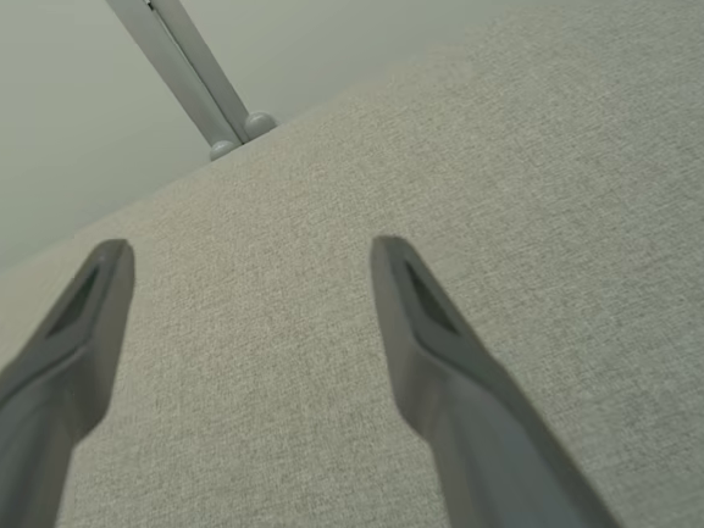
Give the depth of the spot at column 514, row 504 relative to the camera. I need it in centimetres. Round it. 7
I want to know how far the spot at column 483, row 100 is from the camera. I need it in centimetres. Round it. 35
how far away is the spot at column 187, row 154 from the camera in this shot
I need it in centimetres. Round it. 77
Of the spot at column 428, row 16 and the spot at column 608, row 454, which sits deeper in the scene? spot at column 428, row 16
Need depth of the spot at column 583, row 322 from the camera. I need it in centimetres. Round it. 23
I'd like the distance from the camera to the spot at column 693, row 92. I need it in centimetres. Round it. 29
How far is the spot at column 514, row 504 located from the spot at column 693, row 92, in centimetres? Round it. 28
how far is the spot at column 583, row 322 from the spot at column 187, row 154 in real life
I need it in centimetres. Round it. 63
